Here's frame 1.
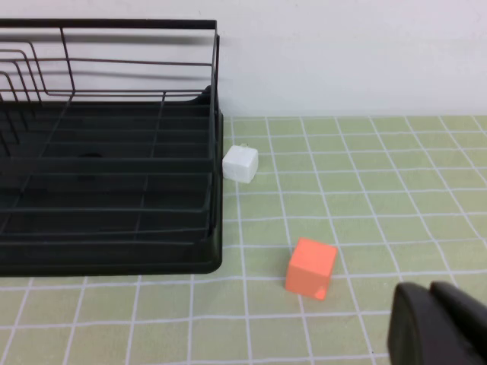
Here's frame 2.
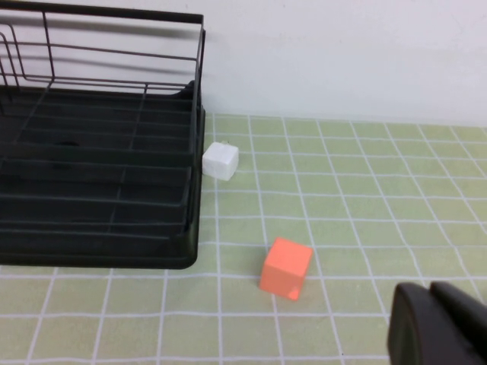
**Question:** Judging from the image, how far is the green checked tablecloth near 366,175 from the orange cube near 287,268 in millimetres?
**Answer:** 206 mm.

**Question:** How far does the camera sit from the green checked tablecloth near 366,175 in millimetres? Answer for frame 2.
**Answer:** 540 mm.

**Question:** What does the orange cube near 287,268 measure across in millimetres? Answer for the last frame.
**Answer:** 36 mm.

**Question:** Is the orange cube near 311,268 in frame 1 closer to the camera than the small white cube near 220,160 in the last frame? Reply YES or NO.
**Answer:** YES.

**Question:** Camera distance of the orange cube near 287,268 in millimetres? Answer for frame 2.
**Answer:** 386 mm.

